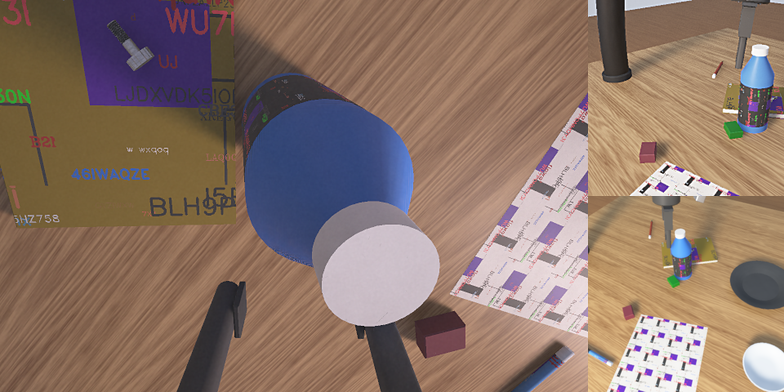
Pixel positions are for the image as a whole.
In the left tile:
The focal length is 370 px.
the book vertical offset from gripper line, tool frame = 0.060 meters up.
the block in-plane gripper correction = 0.123 meters to the right and 0.131 meters down.
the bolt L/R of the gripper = Left.
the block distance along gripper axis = 0.146 meters.
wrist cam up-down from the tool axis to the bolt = 0.096 meters up.
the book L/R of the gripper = Left.
